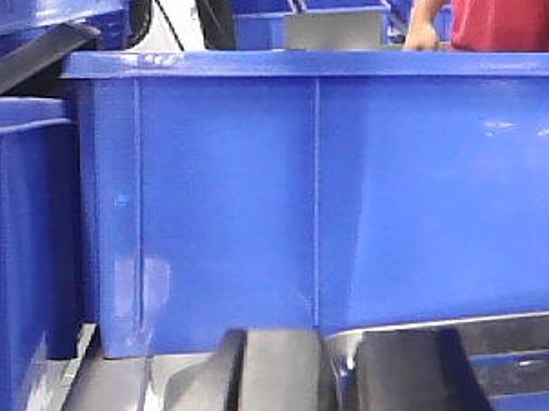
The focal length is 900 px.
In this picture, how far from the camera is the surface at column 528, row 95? The depth is 54.2 cm.
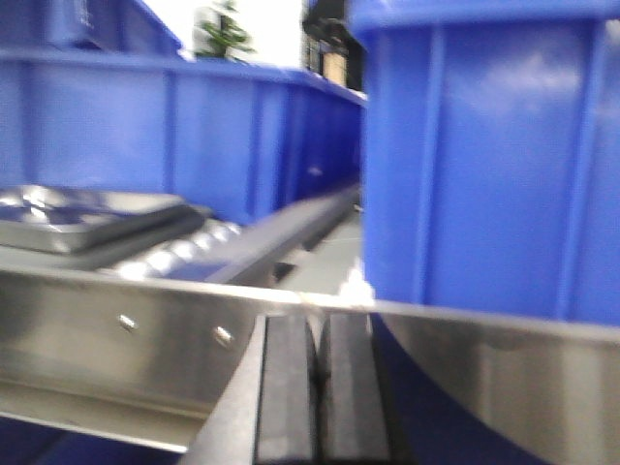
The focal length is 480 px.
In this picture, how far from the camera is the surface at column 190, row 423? The depth is 25.8 cm.
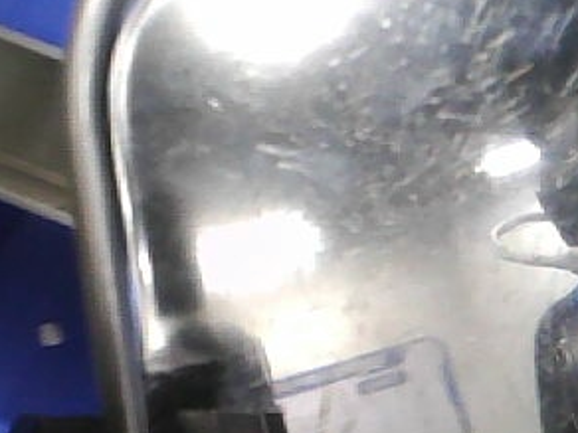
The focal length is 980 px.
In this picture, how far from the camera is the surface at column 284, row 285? The depth is 14.9 cm.
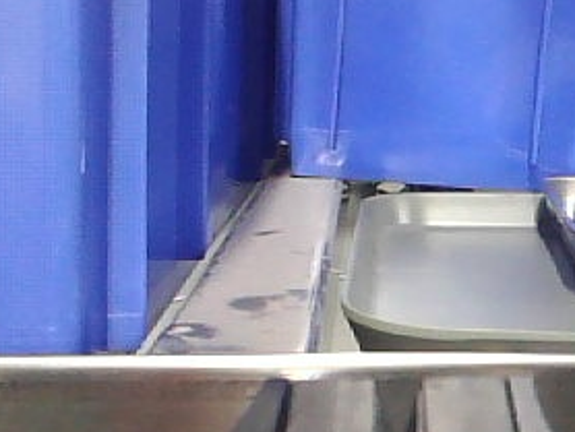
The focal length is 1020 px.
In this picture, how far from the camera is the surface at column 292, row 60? The depth is 50.3 cm.
